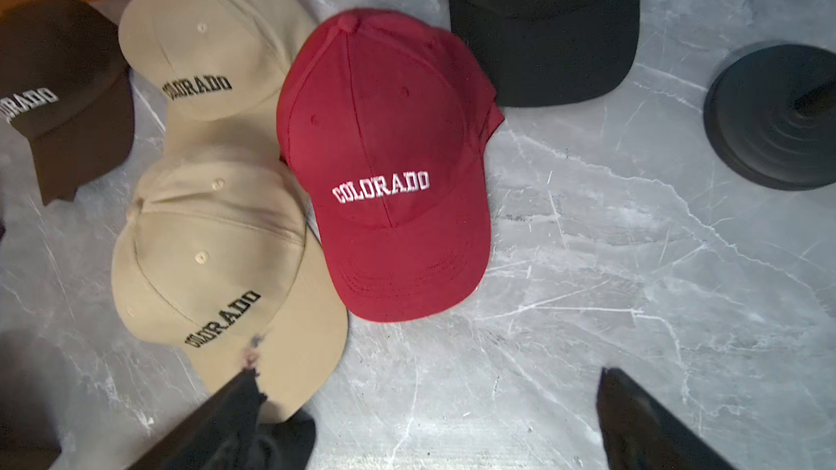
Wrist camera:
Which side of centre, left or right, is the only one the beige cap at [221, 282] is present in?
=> Left
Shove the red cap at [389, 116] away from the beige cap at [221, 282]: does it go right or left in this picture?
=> Right
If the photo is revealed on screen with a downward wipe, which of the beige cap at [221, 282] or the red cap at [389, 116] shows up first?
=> The red cap
